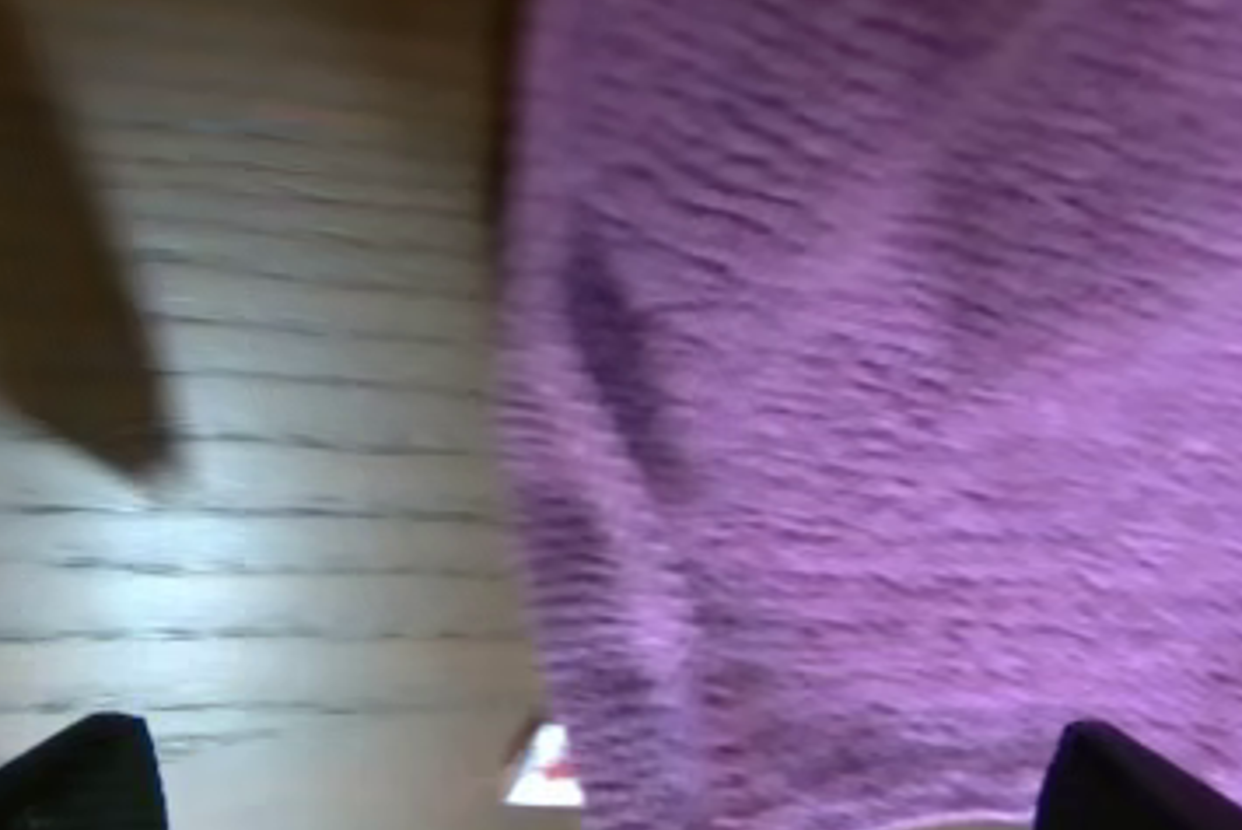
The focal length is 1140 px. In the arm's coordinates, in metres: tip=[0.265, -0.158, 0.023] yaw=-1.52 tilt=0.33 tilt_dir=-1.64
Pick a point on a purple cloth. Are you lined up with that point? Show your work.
Purple cloth: pixel (1107, 302)
Where the gripper would land: (479, 536)
Error right in the picture ≈ 0.070 m
Error up in the picture ≈ 0.022 m
Picture right, in the arm's axes = (cos(yaw), sin(yaw)) = (cos(-1.52), sin(-1.52)) = (0.051, -0.999)
Picture up, in the arm's axes = (-sin(yaw), cos(yaw)) = (0.999, 0.051)
Move = error right * picture right + error up * picture up = 0.070 * (0.051, -0.999) + 0.022 * (0.999, 0.051) = (0.026, -0.069) m
New position = tip + move = (0.265, -0.158) + (0.026, -0.069) = (0.291, -0.227) m
Length of the move = sqrt(0.026^2 + (-0.069)^2) = 0.074 m
Lined up (within 0.02 m)? 0.074 >= 0.02, so no
